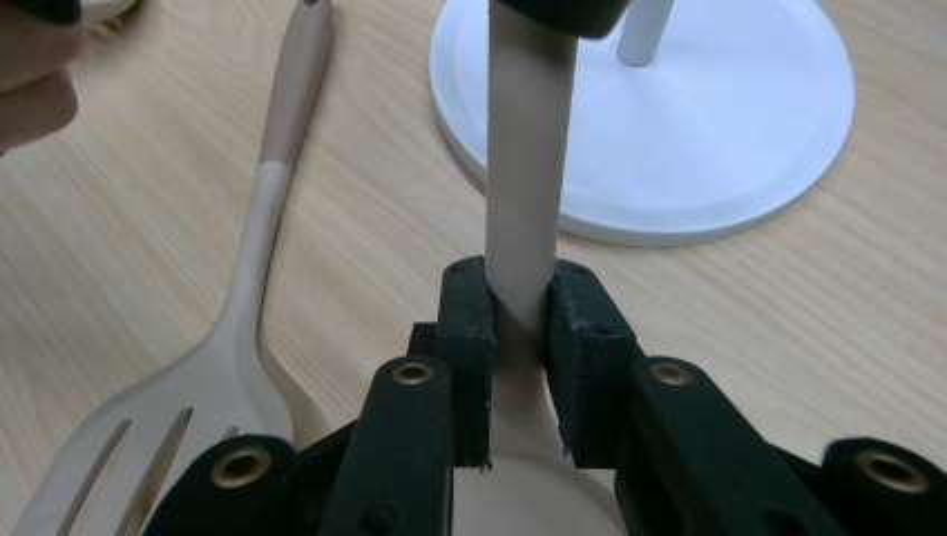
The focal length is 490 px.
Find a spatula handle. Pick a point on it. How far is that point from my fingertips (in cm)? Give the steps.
Where the fingertips would meet: pixel (511, 295), depth ≈ 11.2 cm
Spatula handle: pixel (525, 168), depth ≈ 8.0 cm
Forward = object depth - fingertip depth = 8.0 - 11.2 = -3.2 cm
Right of the fingertips ≈ 0.0 cm
Down from the fingertips ≈ -2.3 cm
Total distance = sqrt(forward^2 + right^2 + down^2) = sqrt((-3.2)^2 + 0.0^2 + (-2.3)^2) = 3.9 cm
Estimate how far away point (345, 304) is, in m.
0.206
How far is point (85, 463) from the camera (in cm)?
16.0
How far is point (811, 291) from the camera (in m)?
0.203
